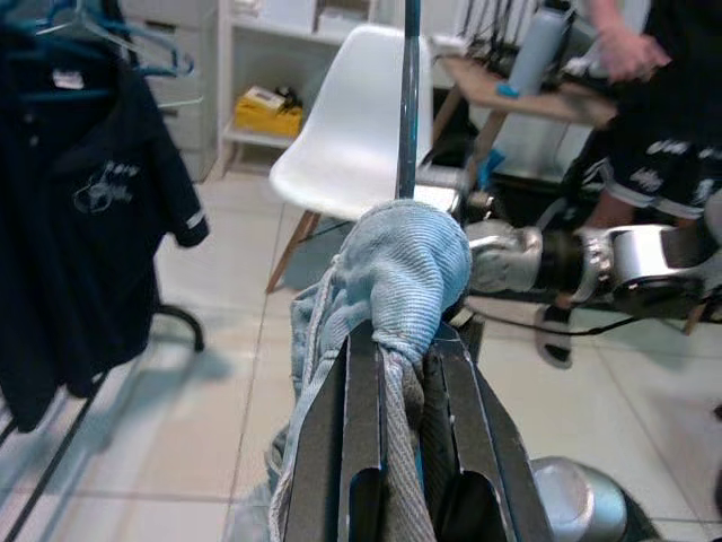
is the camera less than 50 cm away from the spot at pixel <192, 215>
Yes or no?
No.

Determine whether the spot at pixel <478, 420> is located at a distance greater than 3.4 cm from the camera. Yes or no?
Yes.

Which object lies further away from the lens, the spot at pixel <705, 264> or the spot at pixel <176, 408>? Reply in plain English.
Of the spot at pixel <705, 264> and the spot at pixel <176, 408>, the more distant from the viewpoint is the spot at pixel <176, 408>.

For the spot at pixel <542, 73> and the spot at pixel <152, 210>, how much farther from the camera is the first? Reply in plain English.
The depth of the spot at pixel <542, 73> minus the depth of the spot at pixel <152, 210> comes out to 30.1 cm.

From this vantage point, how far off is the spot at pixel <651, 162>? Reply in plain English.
The photo places the spot at pixel <651, 162> at a depth of 101.6 cm.

